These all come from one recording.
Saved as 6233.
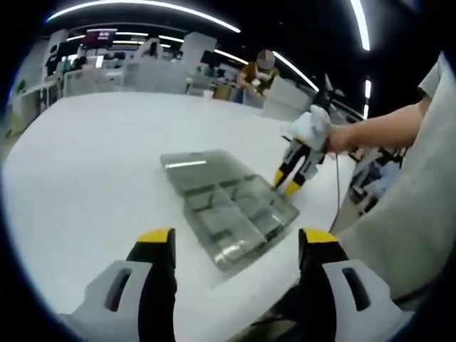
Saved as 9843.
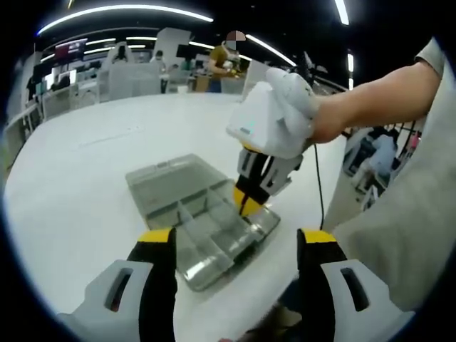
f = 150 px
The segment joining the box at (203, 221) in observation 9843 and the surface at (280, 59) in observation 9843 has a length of five hundred thirty-three centimetres.
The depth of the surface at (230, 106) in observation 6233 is one hundred fifteen centimetres.
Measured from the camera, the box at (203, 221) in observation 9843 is twenty-four centimetres away.
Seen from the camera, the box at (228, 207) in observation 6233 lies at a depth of twenty-two centimetres.
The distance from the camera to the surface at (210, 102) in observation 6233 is one hundred four centimetres.
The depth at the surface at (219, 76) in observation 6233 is three hundred ninety-three centimetres.
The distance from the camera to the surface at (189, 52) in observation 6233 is three hundred forty-six centimetres.
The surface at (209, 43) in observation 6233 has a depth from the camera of three hundred forty-seven centimetres.
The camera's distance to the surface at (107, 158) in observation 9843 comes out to twenty-nine centimetres.
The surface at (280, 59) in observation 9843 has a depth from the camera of three hundred eighty-eight centimetres.
